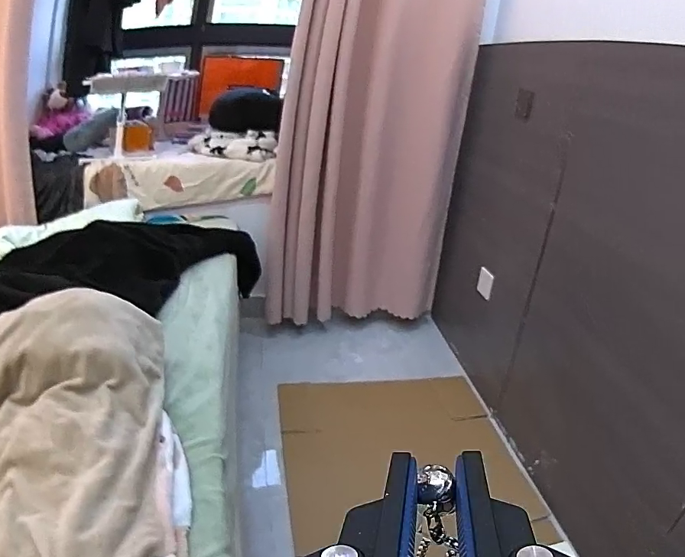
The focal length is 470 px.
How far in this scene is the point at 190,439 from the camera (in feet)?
2.32

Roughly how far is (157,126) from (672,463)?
2.43 m

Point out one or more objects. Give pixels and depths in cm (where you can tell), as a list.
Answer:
- bed [9,425]
- silver ball pendant [435,483]: 10.3 cm

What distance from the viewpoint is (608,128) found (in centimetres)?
94.7

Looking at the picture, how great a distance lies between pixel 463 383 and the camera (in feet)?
5.33

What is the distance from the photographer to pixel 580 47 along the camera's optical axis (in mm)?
1037

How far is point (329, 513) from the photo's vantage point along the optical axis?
1085 millimetres

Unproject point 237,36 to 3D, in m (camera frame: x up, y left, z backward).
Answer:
(1.336, 0.627, -2.324)

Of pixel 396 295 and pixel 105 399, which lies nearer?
pixel 105 399

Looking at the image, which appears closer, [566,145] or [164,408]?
[164,408]

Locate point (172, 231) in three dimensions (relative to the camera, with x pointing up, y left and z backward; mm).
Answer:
(153, 524, -1380)

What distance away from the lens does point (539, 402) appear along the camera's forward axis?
1.19 m

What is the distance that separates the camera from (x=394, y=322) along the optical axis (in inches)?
78.70

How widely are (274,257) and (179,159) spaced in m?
0.55

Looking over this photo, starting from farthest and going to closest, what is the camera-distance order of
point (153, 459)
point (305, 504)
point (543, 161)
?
point (543, 161) > point (305, 504) > point (153, 459)

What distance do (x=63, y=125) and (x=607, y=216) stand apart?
7.898ft

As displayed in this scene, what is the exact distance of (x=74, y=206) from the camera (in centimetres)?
159.1

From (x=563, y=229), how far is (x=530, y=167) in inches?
10.58
